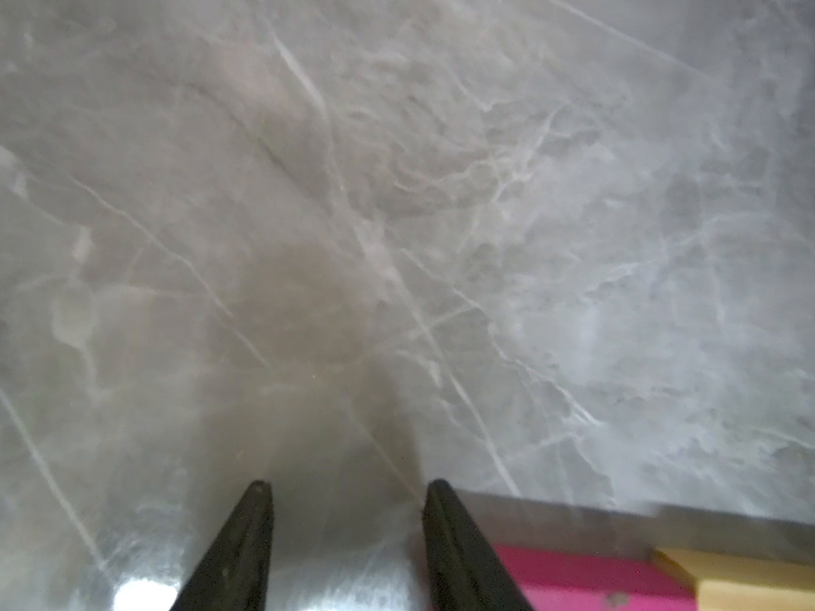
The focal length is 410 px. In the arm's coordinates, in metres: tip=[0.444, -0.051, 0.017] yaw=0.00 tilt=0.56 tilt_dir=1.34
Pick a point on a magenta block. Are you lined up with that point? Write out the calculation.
Magenta block: at (586, 597)
Going straight down, the gripper lands at: (345, 497)
Offset right in the image ≈ 0.054 m
Offset up in the image ≈ -0.018 m
Image right, in the arm's axes = (cos(yaw), sin(yaw)) = (cos(0.00), sin(0.00)) = (1.000, 0.000)
Image up, in the arm's axes = (-sin(yaw), cos(yaw)) = (0.000, 1.000)
Move = offset right × image right + offset up × image up = 0.054 × (1.000, 0.000) + (-0.018) × (0.000, 1.000) = (0.054, -0.018) m
Target = tip + move = (0.444, -0.051) + (0.054, -0.018) = (0.498, -0.069) m
Distance to move = √(0.054² + (-0.018)²) = 0.057 m
Lined up (within 0.02 m)? 0.057 ≥ 0.02, so no
